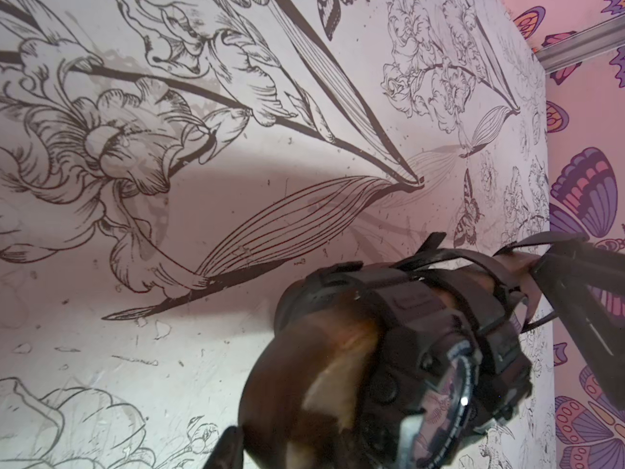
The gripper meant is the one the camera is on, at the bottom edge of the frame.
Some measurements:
Q: The chunky black watch at [436, 395] within 2 cm of the fingers' ends?
A: no
Q: Which way should you move, and how far in each direction, so you point directly at the stand at [296, 409]? Roughly is fine.
A: 0 cm right; 2 cm up
